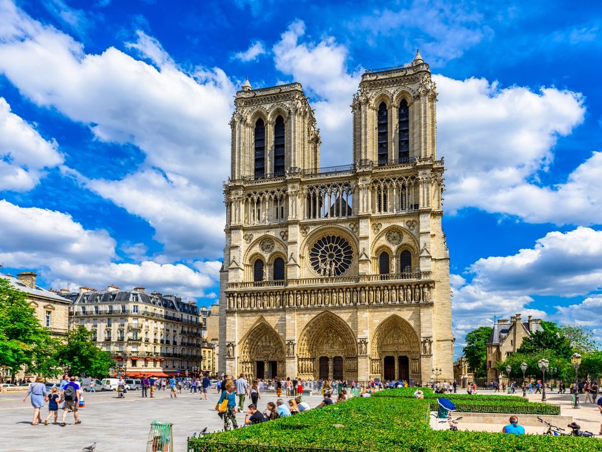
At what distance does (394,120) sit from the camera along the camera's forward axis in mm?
53174

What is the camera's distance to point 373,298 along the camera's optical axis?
1934 inches

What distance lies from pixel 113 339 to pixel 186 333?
1162cm

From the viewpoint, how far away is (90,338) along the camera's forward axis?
5391 cm

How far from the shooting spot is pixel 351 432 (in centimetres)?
1054

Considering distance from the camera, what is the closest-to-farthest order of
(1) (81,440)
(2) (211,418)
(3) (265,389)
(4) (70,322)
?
(1) (81,440), (2) (211,418), (3) (265,389), (4) (70,322)

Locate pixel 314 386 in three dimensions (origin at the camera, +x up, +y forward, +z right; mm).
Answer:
(-12641, 47397, 1071)

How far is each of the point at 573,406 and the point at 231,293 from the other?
3112cm

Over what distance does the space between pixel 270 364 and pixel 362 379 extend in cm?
842

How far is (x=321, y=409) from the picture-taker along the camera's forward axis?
14440 millimetres

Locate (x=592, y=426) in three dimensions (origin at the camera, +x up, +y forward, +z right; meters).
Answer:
(-6.67, 19.95, 9.72)

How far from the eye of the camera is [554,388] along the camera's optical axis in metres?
51.1

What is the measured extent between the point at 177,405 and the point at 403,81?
36283 millimetres

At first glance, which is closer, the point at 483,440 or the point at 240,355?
the point at 483,440

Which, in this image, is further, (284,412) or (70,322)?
(70,322)

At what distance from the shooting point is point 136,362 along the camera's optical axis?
201 feet

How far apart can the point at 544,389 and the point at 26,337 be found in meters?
31.9

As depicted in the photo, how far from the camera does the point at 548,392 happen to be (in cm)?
4445

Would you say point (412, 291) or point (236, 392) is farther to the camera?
point (412, 291)

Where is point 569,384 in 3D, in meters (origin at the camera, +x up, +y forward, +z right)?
(-13.72, 51.79, 23.26)

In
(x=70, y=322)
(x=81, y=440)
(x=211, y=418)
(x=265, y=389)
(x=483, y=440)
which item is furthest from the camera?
(x=70, y=322)

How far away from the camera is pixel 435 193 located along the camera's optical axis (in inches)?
1987

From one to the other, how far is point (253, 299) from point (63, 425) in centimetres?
3503
